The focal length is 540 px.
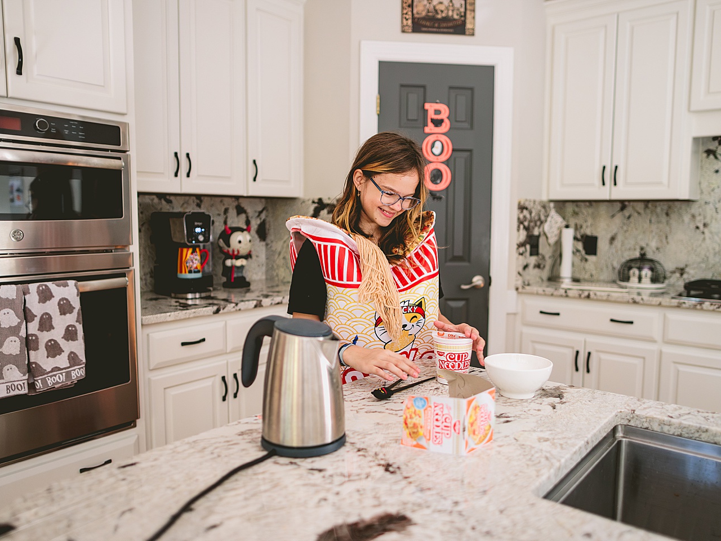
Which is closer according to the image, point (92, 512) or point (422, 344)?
point (92, 512)

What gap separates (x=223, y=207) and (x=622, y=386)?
2.52 metres

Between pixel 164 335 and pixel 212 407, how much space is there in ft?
1.53

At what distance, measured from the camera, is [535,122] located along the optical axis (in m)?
3.32

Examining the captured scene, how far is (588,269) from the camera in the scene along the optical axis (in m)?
3.51

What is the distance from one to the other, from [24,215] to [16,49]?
57 cm

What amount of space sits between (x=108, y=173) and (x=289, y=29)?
1.51 metres

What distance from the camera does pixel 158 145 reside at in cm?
262

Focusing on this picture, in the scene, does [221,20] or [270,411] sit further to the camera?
[221,20]

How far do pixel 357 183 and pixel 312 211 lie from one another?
1.68m

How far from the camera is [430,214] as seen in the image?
176 centimetres

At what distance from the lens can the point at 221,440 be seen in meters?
1.03

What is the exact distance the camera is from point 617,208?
11.1ft

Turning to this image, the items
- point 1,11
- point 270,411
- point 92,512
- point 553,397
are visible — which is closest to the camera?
point 92,512

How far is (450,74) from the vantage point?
3120 millimetres

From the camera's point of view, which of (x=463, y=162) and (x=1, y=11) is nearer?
(x=1, y=11)

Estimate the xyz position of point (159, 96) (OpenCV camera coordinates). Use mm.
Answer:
(-970, -838, 2618)

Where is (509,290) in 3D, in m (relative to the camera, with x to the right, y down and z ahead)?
(0.91, 0.12, 3.26)

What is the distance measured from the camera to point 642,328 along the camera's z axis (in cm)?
280

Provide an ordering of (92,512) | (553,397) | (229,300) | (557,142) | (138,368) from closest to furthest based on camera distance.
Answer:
(92,512) < (553,397) < (138,368) < (229,300) < (557,142)

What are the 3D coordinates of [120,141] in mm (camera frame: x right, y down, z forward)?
(-936, -502, 2123)

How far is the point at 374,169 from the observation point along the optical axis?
156cm

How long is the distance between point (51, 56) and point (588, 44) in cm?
276
